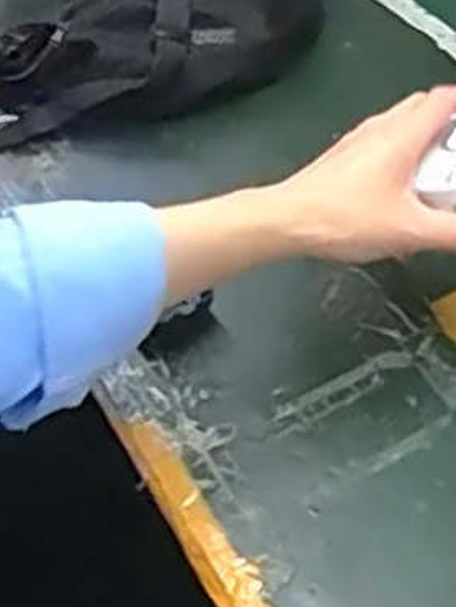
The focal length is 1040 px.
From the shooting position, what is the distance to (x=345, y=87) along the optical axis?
0.847 metres

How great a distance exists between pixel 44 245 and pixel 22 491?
1057mm

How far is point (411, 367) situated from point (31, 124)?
358 millimetres

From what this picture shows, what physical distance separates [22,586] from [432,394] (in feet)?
3.190

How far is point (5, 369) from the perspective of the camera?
0.511m

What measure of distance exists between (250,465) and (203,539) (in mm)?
52

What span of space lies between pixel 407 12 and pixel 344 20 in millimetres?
63

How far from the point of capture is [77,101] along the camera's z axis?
792 millimetres

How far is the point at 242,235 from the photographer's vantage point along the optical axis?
1.786 feet

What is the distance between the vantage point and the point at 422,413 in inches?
24.16

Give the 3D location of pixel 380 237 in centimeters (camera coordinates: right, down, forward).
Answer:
(8.1, -3.5, 55.1)

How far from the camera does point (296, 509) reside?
57.6 cm

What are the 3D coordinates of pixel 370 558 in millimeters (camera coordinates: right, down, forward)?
(76, 135, 555)

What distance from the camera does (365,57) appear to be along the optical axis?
0.863 metres

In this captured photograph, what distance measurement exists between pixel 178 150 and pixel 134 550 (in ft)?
2.728

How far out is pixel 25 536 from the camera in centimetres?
148.9

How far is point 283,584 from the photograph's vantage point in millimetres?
548

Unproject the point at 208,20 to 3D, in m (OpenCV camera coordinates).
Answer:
(-0.015, -0.221, 0.805)
